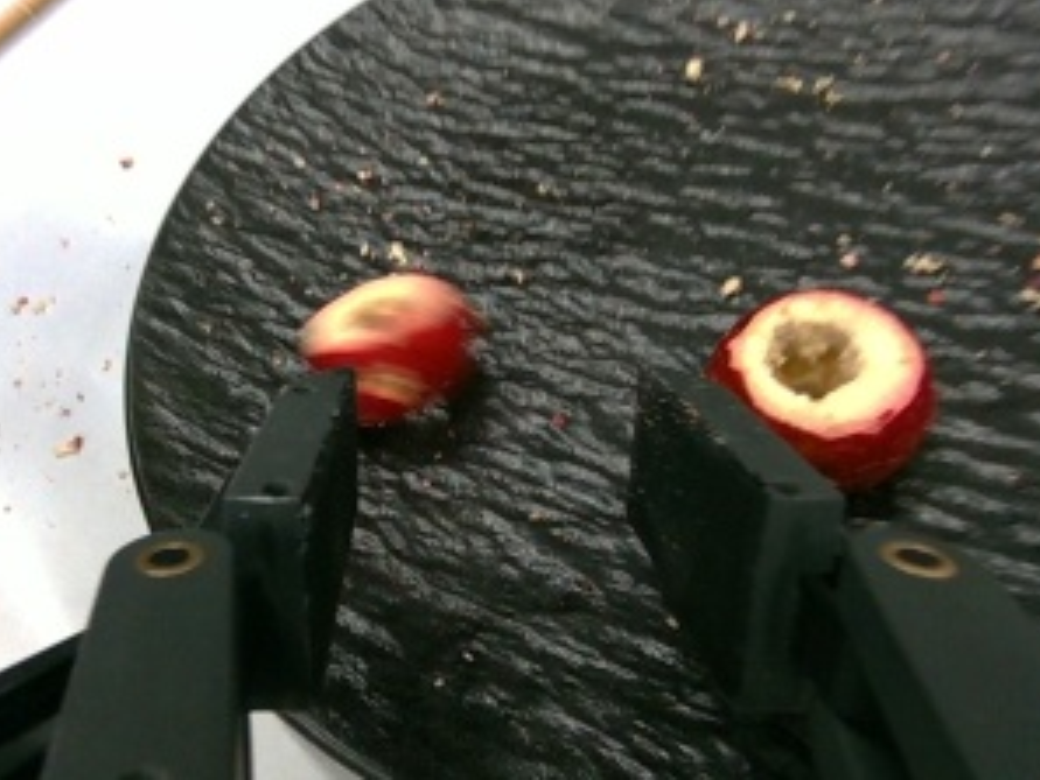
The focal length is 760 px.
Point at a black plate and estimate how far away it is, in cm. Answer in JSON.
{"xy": [922, 110], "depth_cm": 14.8}
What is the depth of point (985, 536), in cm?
10.5
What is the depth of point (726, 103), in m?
0.165
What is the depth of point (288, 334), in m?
0.161
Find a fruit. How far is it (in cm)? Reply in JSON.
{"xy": [817, 358], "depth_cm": 11.5}
